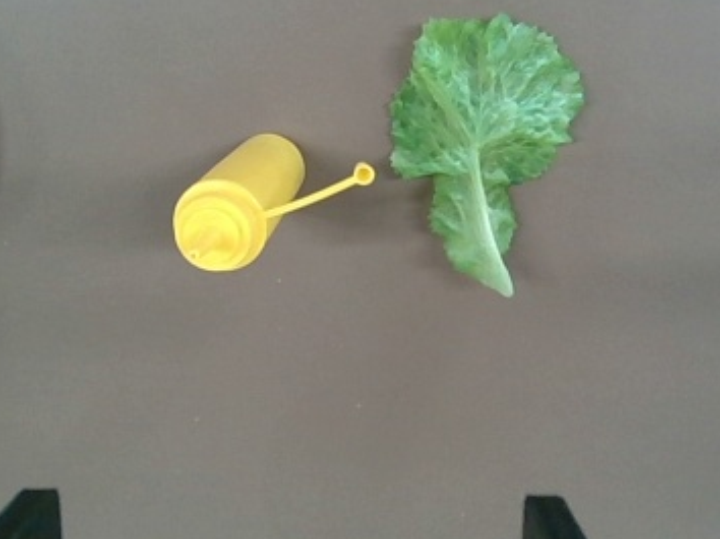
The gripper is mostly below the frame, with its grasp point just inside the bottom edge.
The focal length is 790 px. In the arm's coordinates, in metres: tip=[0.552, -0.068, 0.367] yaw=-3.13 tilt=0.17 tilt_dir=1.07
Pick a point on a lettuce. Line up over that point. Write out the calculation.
Lettuce: at (489, 100)
Going straight down, the gripper lands at: (376, 170)
Offset right in the picture ≈ 0.071 m
Offset up in the picture ≈ 0.047 m
Picture right, in the arm's axes = (cos(yaw), sin(yaw)) = (cos(-3.13), sin(-3.13)) = (-1.000, -0.012)
Picture up, in the arm's axes = (-sin(yaw), cos(yaw)) = (0.012, -1.000)
Move = offset right × picture right + offset up × picture up = 0.071 × (-1.000, -0.012) + 0.047 × (0.012, -1.000) = (-0.070, -0.048) m
Target = tip + move = (0.552, -0.068) + (-0.070, -0.048) = (0.482, -0.116) m
Distance to move = √((-0.070)² + (-0.048)²) = 0.085 m
Lined up before moving (within 0.02 m)? 0.085 ≥ 0.02, so no
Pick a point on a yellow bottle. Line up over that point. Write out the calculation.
Yellow bottle: at (230, 212)
Going straight down, the gripper lands at: (376, 170)
Offset right in the picture ≈ -0.063 m
Offset up in the picture ≈ 0.009 m (as if seen from straight overhead; perspective puts the point's pixel below the landing spot)
Picture right, in the arm's axes = (cos(yaw), sin(yaw)) = (cos(-3.13), sin(-3.13)) = (-1.000, -0.012)
Picture up, in the arm's axes = (-sin(yaw), cos(yaw)) = (0.012, -1.000)
Move = offset right × picture right + offset up × picture up = -0.063 × (-1.000, -0.012) + 0.009 × (0.012, -1.000) = (0.063, -0.008) m
Target = tip + move = (0.552, -0.068) + (0.063, -0.008) = (0.615, -0.076) m
Distance to move = √(0.063² + (-0.008)²) = 0.064 m
Lined up before moving (within 0.02 m)? 0.064 ≥ 0.02, so no
